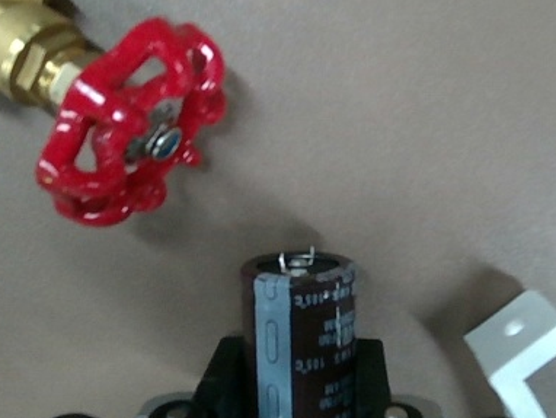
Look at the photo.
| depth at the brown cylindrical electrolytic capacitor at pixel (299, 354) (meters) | 0.136 |
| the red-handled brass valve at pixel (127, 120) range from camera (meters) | 0.112 |
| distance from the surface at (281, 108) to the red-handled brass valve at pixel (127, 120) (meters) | 0.055 |
